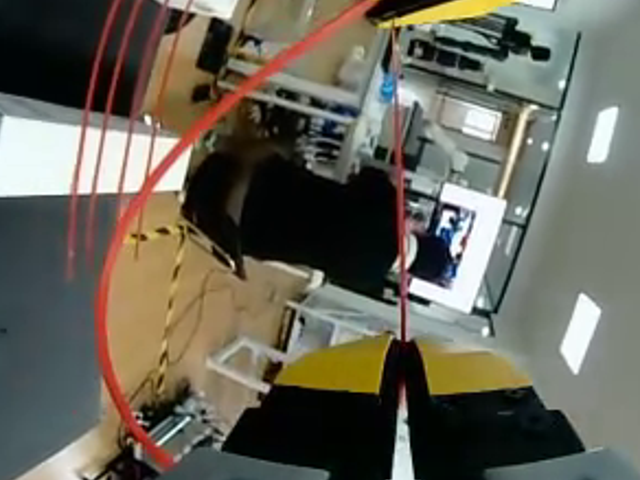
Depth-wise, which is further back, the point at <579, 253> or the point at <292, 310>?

Ranking the point at <579, 253> and the point at <292, 310> by depth, the farther comes out as the point at <292, 310>.

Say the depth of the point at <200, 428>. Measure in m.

Measured from the camera, the point at <200, 428> is 2.62 m away.

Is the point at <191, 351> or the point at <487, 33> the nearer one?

The nearer to the camera, of the point at <191, 351> and the point at <487, 33>, is the point at <191, 351>.

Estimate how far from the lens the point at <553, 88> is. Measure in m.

From where the picture was taken, the point at <553, 88> is about 5.19 m away.

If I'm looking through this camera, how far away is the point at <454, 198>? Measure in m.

The point at <454, 198> has a depth from the camera of 2.26 m.

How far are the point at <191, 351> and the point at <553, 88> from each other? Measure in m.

The Euclidean distance from the point at <191, 351> to the point at <553, 88> measures 5.20 m.

